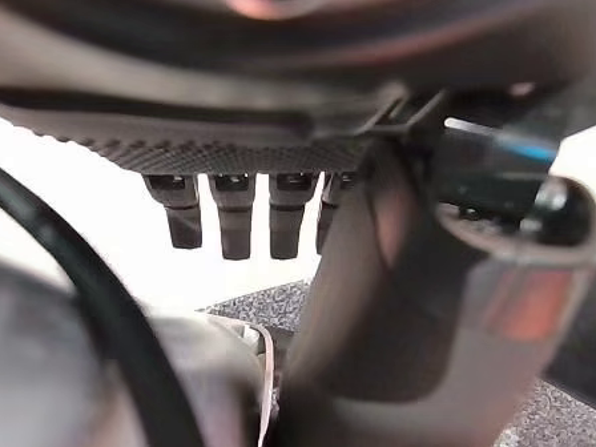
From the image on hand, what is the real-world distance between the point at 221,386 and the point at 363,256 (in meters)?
0.04

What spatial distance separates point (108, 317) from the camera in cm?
6.6

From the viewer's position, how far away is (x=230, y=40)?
2.13 inches

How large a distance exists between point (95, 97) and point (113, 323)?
0.04 meters

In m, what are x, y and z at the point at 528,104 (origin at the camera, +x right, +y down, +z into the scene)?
(0.031, -0.016, 0.059)

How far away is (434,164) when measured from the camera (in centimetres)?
6.1

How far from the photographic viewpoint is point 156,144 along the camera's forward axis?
0.08 meters

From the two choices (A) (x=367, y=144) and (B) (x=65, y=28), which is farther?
(A) (x=367, y=144)

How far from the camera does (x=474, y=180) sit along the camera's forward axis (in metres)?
0.06

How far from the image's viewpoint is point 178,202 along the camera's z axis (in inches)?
5.80

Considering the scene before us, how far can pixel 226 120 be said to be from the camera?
66mm

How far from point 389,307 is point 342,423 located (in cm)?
2.5

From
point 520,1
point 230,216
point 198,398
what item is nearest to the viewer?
point 520,1

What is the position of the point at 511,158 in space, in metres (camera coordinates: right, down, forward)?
(0.029, -0.008, 0.059)

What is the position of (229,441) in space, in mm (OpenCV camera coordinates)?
(-14, 44, 76)

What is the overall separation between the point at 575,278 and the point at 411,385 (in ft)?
0.09

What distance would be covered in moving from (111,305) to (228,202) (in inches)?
4.04

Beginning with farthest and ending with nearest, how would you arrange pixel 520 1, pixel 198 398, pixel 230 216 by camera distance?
pixel 230 216 > pixel 198 398 > pixel 520 1

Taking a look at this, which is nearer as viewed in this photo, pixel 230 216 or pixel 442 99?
pixel 442 99

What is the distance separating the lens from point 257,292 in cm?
53.4

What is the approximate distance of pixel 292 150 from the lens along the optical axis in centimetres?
7.8

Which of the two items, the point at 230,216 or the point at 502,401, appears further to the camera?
the point at 230,216
